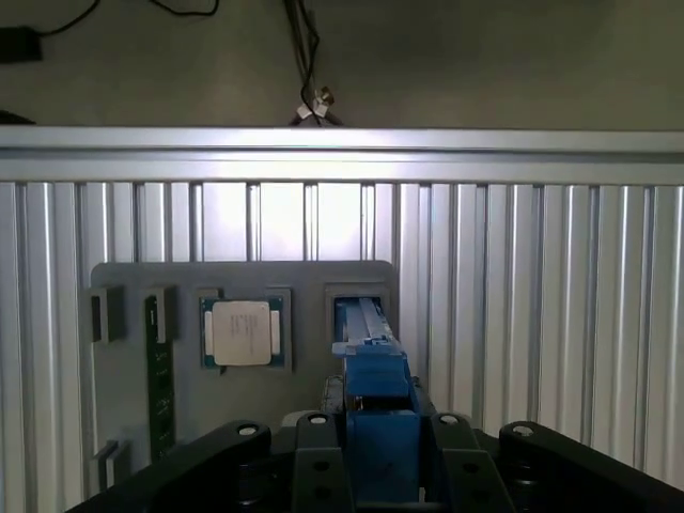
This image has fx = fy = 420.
From the camera, how far is the grey fixture plate seen at [129, 280]? Report lengths in cm.
28.1 centimeters

How far is the point at [372, 391] from where the picture was taken? Report lengths in cm.
12.1 centimeters

What's the distance to the small square chip seen at [243, 332] from the camera position? Report lengths in cm.
27.2 centimeters

Compare the depth of the point at [24, 247] and the point at [569, 32]. Which is farther?
the point at [569, 32]

